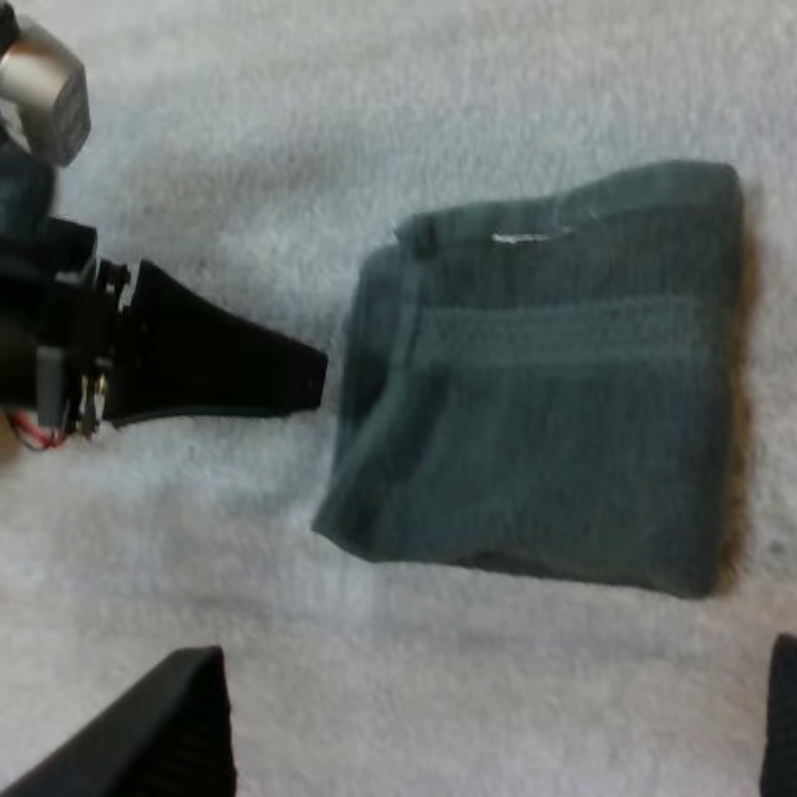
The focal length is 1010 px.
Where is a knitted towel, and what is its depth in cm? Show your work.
Location: (535, 415)
Edges: (513, 571), (556, 196)
Size in the image = √((556 - 513)² + (571 - 196)²) = 377 px
Physical size ≈ 14.3 cm
Depth = focal length · physical size / size in the image = 1010 · 14.3 / 377 = 38.3 cm
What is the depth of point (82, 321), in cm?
32.0
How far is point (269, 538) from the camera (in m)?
0.441
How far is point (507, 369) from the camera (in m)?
0.381
